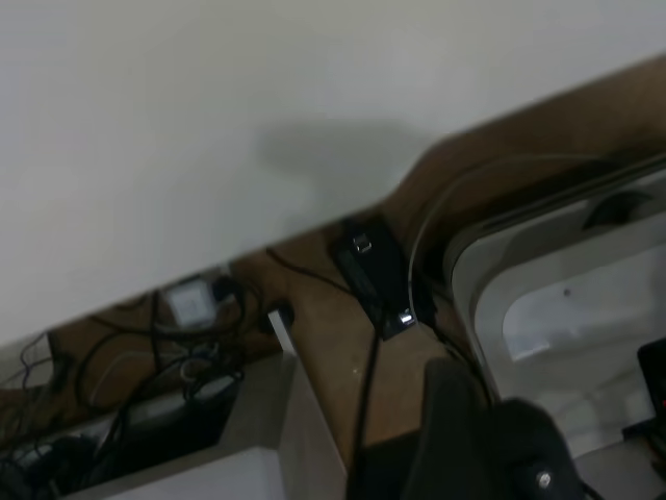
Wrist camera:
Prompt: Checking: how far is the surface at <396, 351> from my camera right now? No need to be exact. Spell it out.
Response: One thousand three hundred fifty-eight millimetres

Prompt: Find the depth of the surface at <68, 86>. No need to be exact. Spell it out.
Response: Four hundred seventeen millimetres

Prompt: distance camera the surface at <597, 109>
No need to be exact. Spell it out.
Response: One thousand two hundred thirteen millimetres

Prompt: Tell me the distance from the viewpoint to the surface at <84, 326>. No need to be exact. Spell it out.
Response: One thousand three hundred thirty millimetres

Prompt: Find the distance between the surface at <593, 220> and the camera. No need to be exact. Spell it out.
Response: Nine hundred twelve millimetres

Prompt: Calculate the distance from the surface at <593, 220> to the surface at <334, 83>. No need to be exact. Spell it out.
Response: Six hundred nineteen millimetres

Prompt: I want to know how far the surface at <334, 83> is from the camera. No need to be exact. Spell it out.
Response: Four hundred fourteen millimetres

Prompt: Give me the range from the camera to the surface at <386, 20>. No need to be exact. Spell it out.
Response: Four hundred five millimetres

